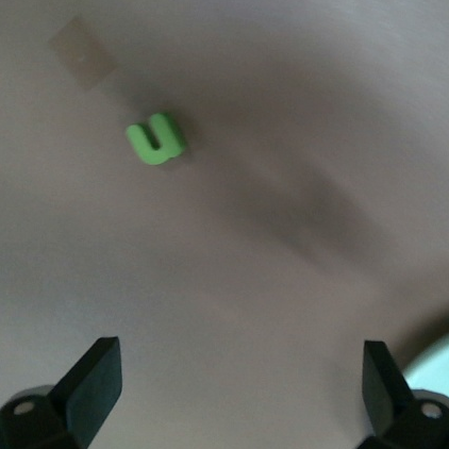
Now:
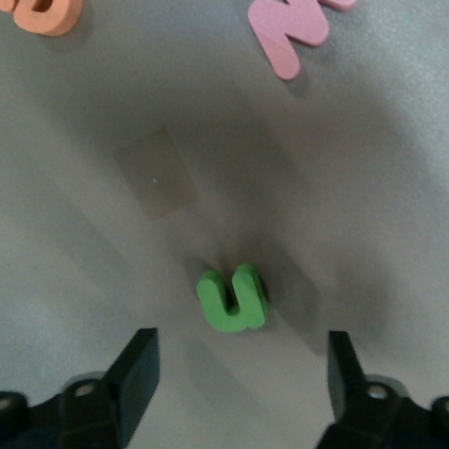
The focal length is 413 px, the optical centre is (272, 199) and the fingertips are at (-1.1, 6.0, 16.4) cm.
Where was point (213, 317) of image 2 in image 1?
[143, 154]
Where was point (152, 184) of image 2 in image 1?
[81, 61]
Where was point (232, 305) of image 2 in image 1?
[158, 145]
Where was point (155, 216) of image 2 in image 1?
[89, 86]
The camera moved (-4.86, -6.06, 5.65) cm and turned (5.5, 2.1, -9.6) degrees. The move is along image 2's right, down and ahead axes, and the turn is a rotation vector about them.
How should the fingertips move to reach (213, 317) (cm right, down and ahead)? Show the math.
Same point in image 1: (143, 154)
Lens distortion: small
Corrected for the turn = (143, 154) rotated by (-5.5, -2.1, 9.6) degrees = (133, 171)
Shift in y = 171 - 317 = -146 px
Pixels from centre = 171 - 199 = -28 px
Depth = (focal length × move down - pixels from centre × move ahead) / shift = (413 × (-6.06) - (-28) × 5.65) / (-146) = (-2502.78 - (-158.2)) / (-146) = -2344.58 / (-146) = 16.1 cm
Right of the camera = (x - centre x) × depth / focal length = (213 - 272) × 16.1 / 413 = -2.3 cm
Down from the camera = (y - centre y) × depth / focal length = (317 - 199) × 16.1 / 413 = 4.6 cm
Offset = (right, down, depth) - fingertips = (-2.3, 4.6, 16.1) - (-1.1, 6.0, 16.4) = (-1.2, -1.4, -0.3) cm
If I closed now, would that point be between the fingertips? maybe
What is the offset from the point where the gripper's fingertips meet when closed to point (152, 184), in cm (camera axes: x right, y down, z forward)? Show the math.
Same point in image 1: (81, 61)
Lens distortion: small
Corrected for the turn = (81, 61) rotated by (-5.5, -2.1, 9.6) degrees = (91, 71)
Shift in y = 71 - 184 = -113 px
Pixels from centre = 71 - 199 = -128 px
Depth = (focal length × move down - pixels from centre × move ahead) / shift = (413 × (-6.06) - (-128) × 5.65) / (-113) = (-2502.78 - (-723.2)) / (-113) = -1779.58 / (-113) = 15.7 cm
Right of the camera = (x - centre x) × depth / focal length = (152 - 272) × 15.7 / 413 = -4.6 cm
Down from the camera = (y - centre y) × depth / focal length = (184 - 199) × 15.7 / 413 = -0.6 cm
Offset = (right, down, depth) - fingertips = (-4.6, -0.6, 15.7) - (-1.1, 6.0, 16.4) = (-3.5, -6.6, -0.7) cm
If I closed now, would that point be between the fingertips? no
